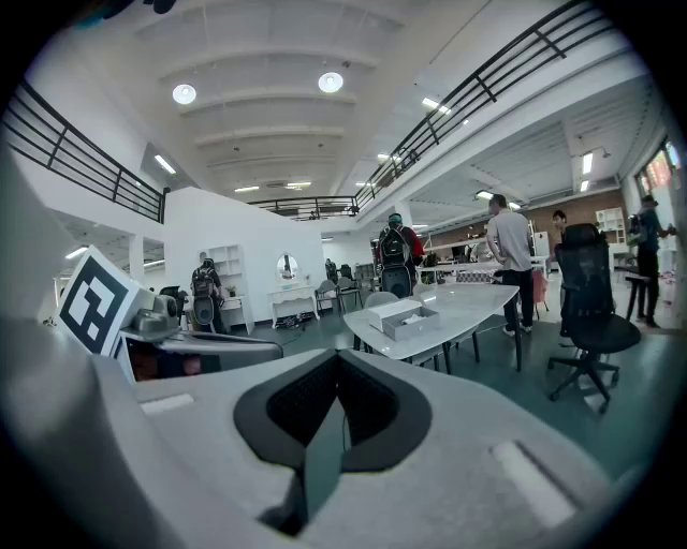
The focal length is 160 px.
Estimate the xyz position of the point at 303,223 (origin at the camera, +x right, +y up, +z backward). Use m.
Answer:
(-0.958, 1.182, -3.774)

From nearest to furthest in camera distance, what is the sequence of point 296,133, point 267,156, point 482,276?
point 482,276
point 296,133
point 267,156

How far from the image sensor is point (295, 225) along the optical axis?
12.140 ft

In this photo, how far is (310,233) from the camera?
12.549 feet

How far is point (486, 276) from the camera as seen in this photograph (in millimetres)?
2554

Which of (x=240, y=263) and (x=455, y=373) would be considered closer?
(x=455, y=373)

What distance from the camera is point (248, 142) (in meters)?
4.068

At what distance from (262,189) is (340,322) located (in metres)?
6.651

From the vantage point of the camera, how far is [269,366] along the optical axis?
0.247ft

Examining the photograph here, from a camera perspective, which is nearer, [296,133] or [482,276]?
[482,276]

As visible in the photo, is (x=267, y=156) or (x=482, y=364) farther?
(x=267, y=156)

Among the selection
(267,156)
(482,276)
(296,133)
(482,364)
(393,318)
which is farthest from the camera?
(267,156)

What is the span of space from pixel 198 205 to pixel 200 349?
177.50 inches

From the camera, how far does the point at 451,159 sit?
196.4cm

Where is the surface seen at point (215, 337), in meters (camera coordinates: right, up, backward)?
(-0.133, -0.068, -0.137)

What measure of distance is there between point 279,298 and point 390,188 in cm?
353.5

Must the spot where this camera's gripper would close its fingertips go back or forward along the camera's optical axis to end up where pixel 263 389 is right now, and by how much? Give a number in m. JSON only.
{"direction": "back", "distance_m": 0.051}

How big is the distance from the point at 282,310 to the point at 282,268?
937 millimetres

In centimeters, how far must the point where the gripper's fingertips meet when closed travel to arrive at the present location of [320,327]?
289.0

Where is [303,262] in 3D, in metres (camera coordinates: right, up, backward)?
(-0.926, 0.237, -3.721)

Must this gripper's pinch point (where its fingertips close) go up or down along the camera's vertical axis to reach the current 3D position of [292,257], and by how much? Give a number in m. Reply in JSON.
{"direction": "up", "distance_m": 0.386}

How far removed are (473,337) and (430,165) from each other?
9.084 feet

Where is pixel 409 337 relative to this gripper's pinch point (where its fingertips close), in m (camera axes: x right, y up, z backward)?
(0.270, -0.203, -0.481)

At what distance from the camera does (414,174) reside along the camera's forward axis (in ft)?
8.884

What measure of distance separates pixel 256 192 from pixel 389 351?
314.13 inches

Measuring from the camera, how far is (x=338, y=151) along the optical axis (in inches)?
215.70

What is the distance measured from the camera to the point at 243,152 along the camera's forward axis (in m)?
4.456
